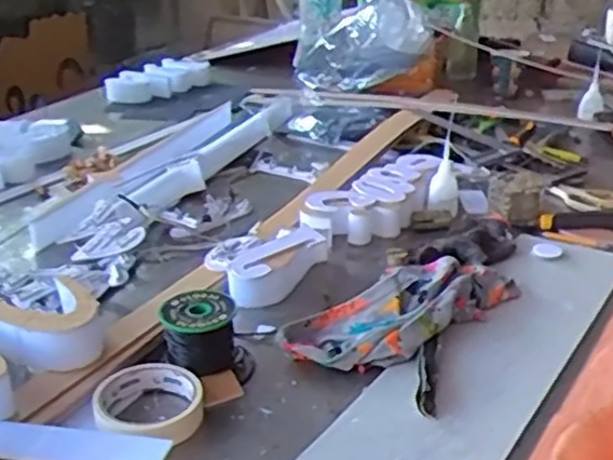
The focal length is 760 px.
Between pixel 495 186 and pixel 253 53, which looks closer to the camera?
pixel 495 186

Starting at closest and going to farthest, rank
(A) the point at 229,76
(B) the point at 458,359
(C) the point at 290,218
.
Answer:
(B) the point at 458,359 < (C) the point at 290,218 < (A) the point at 229,76

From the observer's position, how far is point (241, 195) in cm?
109.9

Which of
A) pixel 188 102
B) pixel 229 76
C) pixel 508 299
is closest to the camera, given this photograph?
pixel 508 299

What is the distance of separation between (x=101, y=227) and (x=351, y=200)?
32.2 centimetres

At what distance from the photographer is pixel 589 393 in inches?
13.15

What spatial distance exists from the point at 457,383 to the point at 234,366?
0.204m

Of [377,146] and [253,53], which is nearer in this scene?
[377,146]

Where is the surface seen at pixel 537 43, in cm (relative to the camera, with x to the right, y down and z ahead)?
(64.4, -51.8, 208.9)

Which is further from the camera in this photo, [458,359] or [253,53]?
[253,53]

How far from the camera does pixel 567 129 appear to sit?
4.540ft

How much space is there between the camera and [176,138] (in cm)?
130.9

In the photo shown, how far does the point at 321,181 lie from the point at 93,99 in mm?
653

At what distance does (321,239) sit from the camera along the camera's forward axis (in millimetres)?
878

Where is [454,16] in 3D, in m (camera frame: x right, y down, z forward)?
(0.365, -0.524, 1.849)

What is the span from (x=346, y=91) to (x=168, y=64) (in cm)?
40.8

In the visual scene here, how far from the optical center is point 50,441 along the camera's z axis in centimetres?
58.8

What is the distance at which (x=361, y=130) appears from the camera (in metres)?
1.362

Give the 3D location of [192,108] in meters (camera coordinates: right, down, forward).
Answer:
(-0.231, -0.246, 1.538)

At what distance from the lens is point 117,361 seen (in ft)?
2.315

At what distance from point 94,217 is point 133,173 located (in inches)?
6.18

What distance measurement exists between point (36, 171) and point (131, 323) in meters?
0.532

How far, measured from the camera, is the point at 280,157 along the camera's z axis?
1.271m
